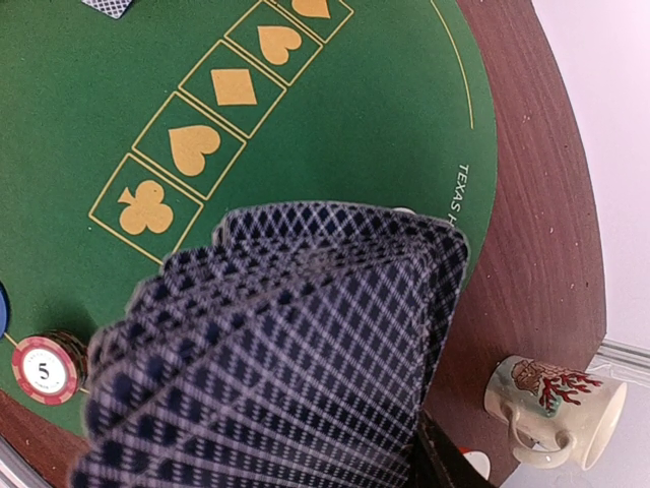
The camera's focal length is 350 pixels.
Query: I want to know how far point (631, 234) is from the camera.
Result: 39.7 centimetres
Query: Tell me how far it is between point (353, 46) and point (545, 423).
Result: 36.1 centimetres
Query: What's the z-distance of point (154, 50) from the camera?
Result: 16.7 centimetres
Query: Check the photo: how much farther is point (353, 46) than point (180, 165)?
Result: 4.2 centimetres
